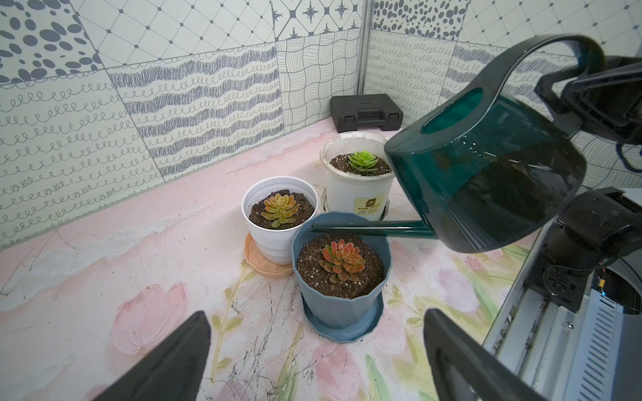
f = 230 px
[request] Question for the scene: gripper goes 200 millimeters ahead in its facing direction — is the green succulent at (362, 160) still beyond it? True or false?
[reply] true
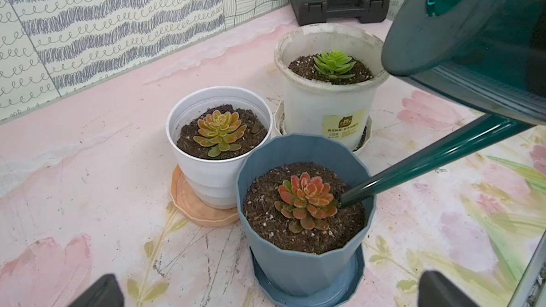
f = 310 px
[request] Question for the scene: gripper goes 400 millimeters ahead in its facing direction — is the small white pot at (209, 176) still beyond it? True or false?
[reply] false
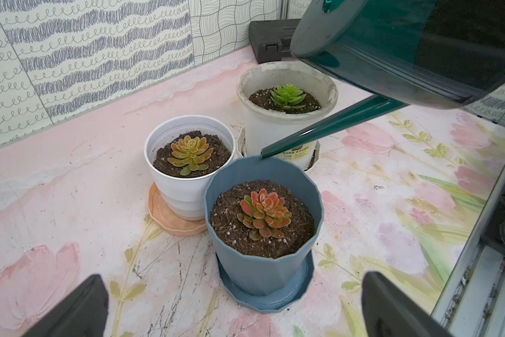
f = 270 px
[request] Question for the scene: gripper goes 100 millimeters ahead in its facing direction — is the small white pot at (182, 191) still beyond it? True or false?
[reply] true
